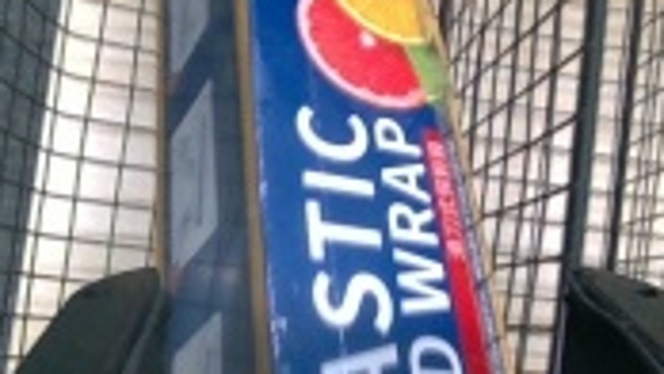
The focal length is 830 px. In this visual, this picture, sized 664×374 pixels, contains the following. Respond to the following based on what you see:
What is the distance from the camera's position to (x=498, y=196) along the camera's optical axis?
32.0 centimetres

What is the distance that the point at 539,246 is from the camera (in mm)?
320

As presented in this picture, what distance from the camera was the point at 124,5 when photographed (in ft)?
1.032

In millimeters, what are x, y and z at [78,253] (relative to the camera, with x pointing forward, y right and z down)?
(301, -94, 25)

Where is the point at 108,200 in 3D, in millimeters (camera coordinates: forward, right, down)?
(305, -83, 5)

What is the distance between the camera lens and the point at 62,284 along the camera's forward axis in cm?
29.9

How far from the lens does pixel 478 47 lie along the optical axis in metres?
0.326

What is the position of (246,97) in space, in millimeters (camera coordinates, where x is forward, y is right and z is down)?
(136, -14, -14)

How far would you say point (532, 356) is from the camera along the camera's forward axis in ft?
1.036

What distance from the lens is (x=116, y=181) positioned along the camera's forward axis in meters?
0.306

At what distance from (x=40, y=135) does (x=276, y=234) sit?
21.9 centimetres

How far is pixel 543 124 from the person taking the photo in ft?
1.067

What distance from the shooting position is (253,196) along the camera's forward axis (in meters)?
0.118
